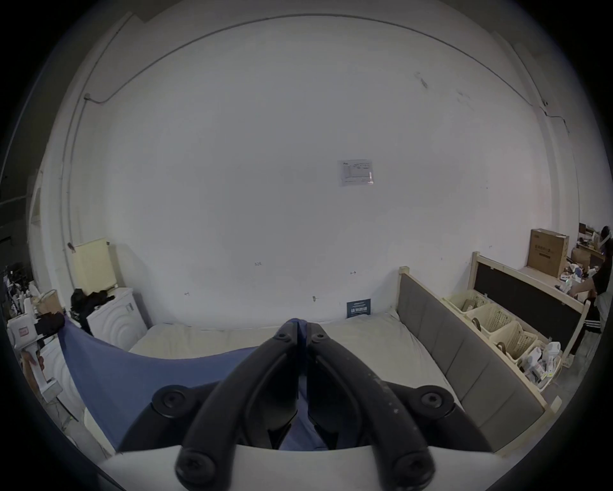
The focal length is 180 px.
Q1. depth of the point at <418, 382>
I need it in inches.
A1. approximately 21.4 in

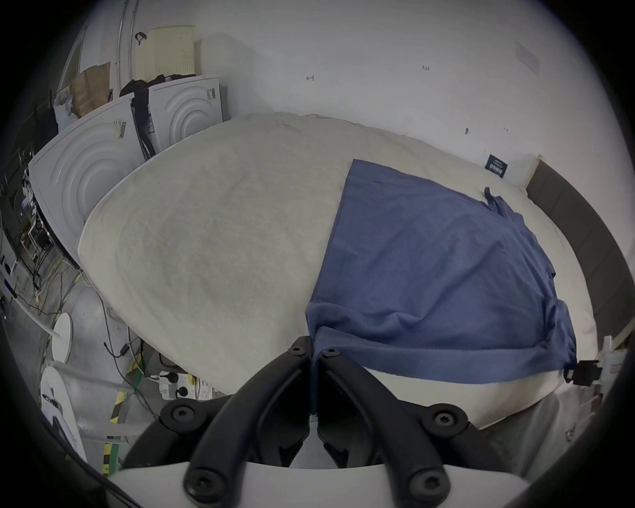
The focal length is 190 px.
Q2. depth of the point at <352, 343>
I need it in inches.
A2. approximately 5.8 in

